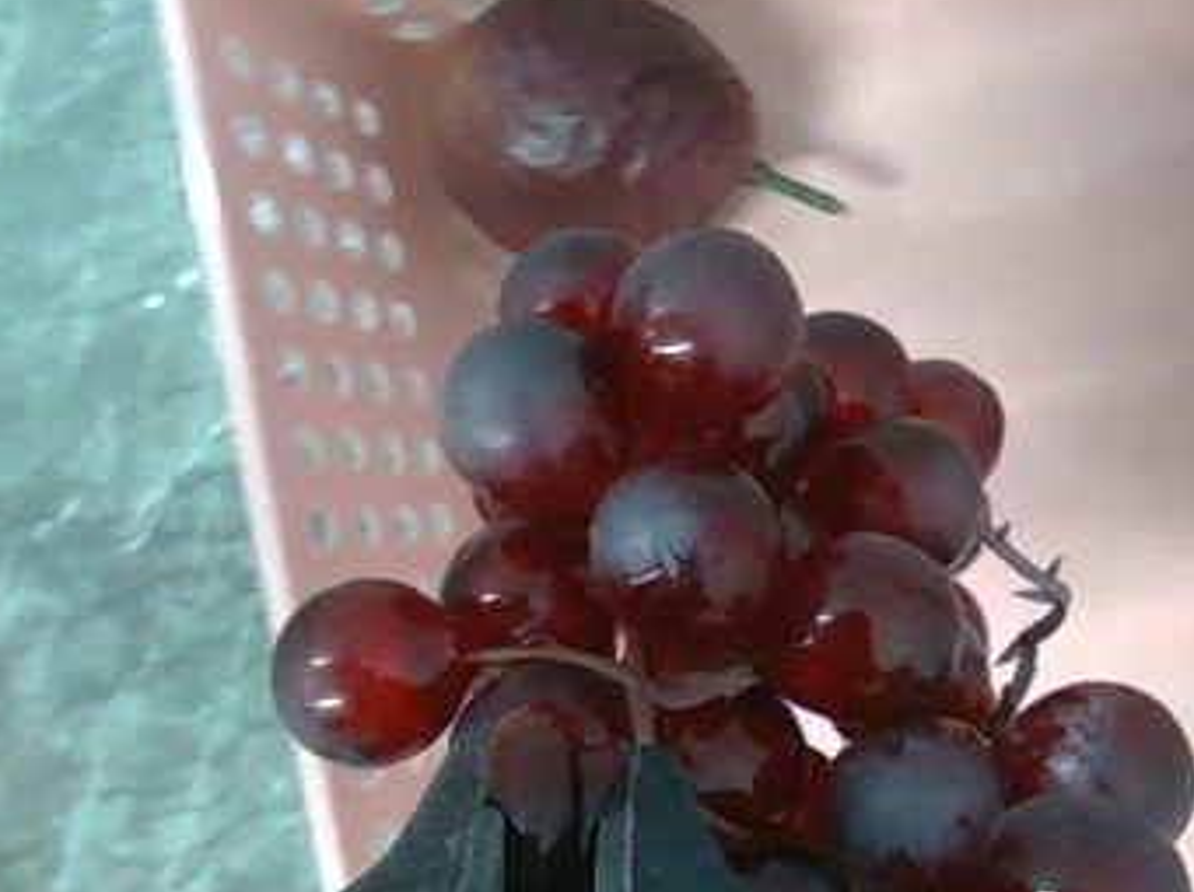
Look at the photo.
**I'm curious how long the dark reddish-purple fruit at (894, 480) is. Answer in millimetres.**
19 millimetres

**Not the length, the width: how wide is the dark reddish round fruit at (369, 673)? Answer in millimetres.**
20 millimetres

